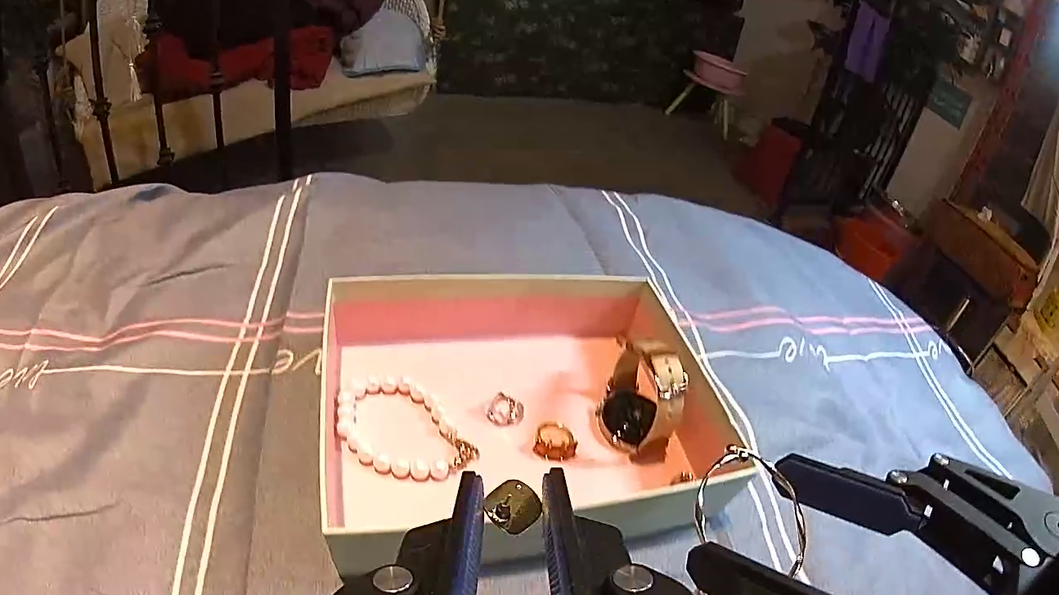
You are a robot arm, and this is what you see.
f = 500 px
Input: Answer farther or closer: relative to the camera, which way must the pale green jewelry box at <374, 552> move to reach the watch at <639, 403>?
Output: farther
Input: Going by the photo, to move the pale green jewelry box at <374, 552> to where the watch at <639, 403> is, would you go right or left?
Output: right
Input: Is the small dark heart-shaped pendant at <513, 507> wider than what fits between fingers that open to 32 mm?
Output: No.
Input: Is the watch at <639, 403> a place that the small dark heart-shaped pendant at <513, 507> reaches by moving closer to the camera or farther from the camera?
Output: farther
